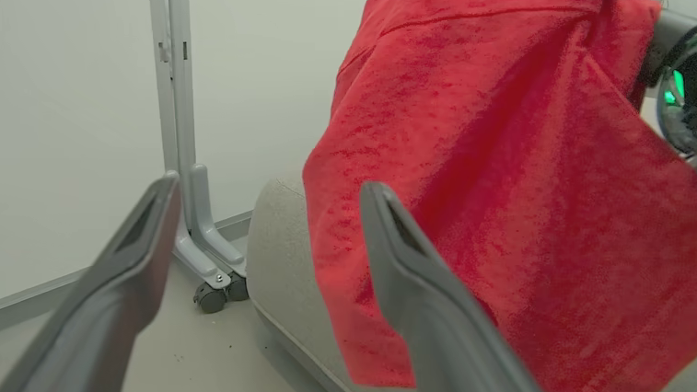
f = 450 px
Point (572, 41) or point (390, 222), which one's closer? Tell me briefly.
Out of point (390, 222) and point (572, 41), closest to the camera is point (390, 222).
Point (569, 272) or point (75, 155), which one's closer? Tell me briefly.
Out of point (75, 155) and point (569, 272), closest to the camera is point (569, 272).
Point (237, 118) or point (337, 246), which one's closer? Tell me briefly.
Out of point (337, 246) and point (237, 118), closest to the camera is point (337, 246).
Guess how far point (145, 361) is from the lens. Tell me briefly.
Point (145, 361) sits 73.1 cm from the camera.
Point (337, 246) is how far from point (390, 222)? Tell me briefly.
Between point (390, 222) and point (337, 246), the distance is 11.4 cm.
